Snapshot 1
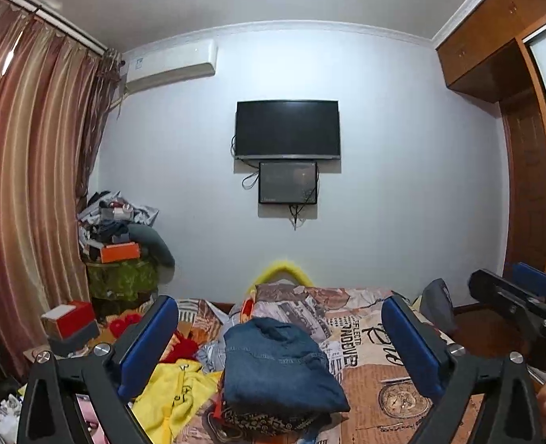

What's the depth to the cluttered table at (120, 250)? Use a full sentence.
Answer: Relative to the camera, the cluttered table at (120, 250) sits at a depth of 1.33 metres.
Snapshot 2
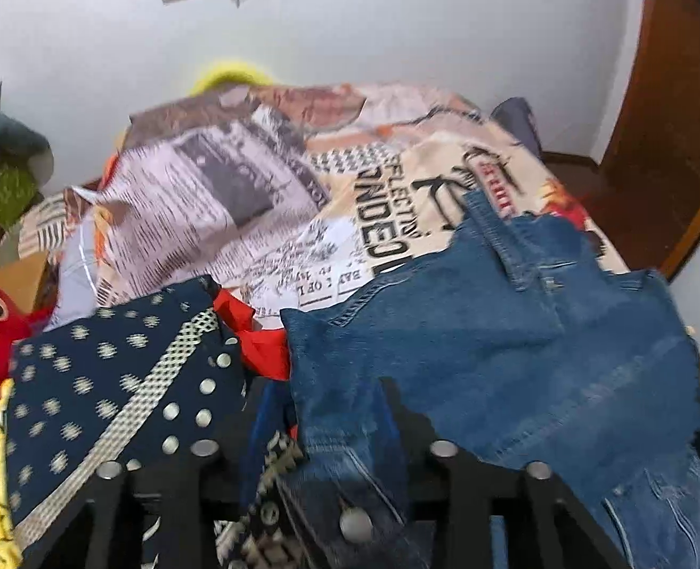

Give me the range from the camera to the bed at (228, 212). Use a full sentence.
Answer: The z-distance from the camera to the bed at (228, 212) is 0.36 metres.
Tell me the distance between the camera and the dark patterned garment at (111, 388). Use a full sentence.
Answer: The dark patterned garment at (111, 388) has a depth from the camera of 0.14 metres.
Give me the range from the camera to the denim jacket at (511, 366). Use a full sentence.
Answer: Measured from the camera, the denim jacket at (511, 366) is 0.21 metres away.
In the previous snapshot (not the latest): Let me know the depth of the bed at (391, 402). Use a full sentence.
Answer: The image puts the bed at (391, 402) at a depth of 0.38 metres.
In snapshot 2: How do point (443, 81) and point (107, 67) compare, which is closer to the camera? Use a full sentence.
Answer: Checking point (443, 81) against point (107, 67), the one with less depth is point (107, 67).
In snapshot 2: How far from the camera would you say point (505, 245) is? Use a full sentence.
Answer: The image puts point (505, 245) at a depth of 0.27 metres.
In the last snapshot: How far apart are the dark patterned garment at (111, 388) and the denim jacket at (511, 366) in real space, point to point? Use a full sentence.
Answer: The actual distance between the dark patterned garment at (111, 388) and the denim jacket at (511, 366) is close to 0.26 metres.
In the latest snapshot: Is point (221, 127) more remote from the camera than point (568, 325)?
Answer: yes
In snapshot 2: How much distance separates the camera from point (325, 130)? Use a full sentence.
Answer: Measured from the camera, point (325, 130) is 0.49 metres away.
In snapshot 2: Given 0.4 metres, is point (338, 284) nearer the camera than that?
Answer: yes
